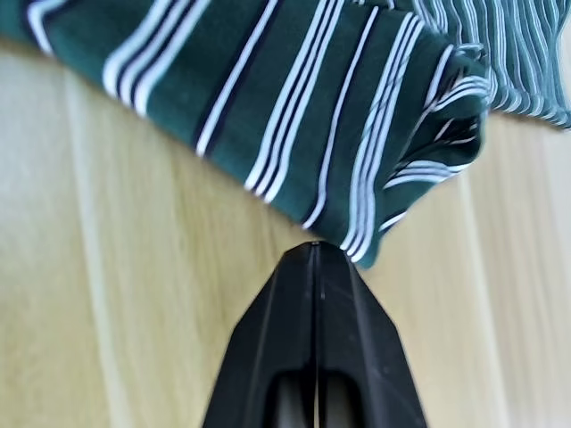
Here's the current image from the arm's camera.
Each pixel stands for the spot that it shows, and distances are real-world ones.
spatial distance pixel [202, 148] to pixel [484, 219] - 182 millimeters
range to pixel [304, 79] - 114 millimeters
foreground pick, pixel [136, 80] vs pixel [484, 219] - pixel [136, 80]
pixel [202, 148] depth (from camera) - 98 millimeters
pixel [369, 140] range from camera - 126 millimeters
